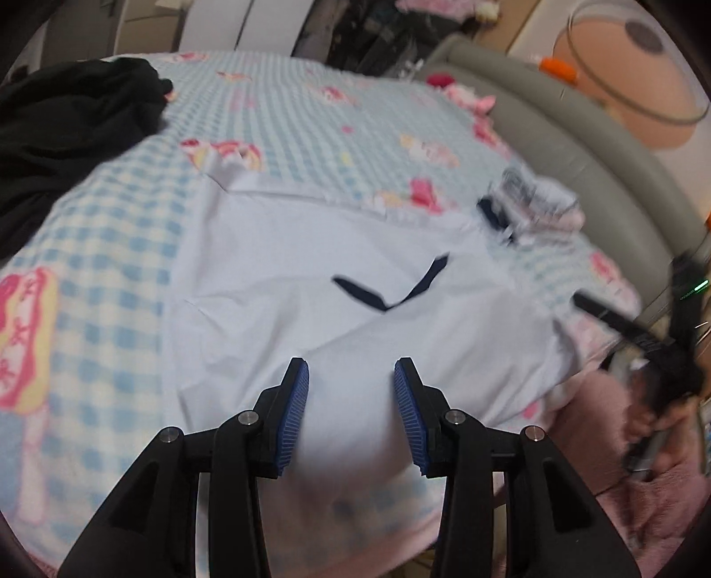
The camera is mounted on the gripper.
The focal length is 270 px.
Prompt: Say the depth of the spot at (466, 125). Round it. Don't use digits.
Response: Seventy-one centimetres

Prompt: please estimate depth for the spot at (361, 368)
Round it. Don't use digits.
Response: Fourteen centimetres

Prompt: Please give distance of the spot at (350, 239) from the spot at (348, 363). Round it. Don't use digits.
Response: Fifteen centimetres

Prompt: I'd like the distance from the camera to the spot at (399, 128). Round it. Don't use digits.
Response: Sixty-two centimetres

Prompt: I want to know how far the spot at (191, 319) is from the camera. Round it. Don't use digits.
Response: Sixteen centimetres

Prompt: Work out how far the spot at (502, 387) is from the camera's viewpoint. Round it. Don't use digits.
Response: Sixteen centimetres

Prompt: Please tell me the depth of the spot at (348, 363) as seen from the camera. Round it. Don't use digits.
Response: Fourteen centimetres

Prompt: Camera distance of the spot at (350, 239)? Round it. Don't use digits.
Response: Twenty-six centimetres

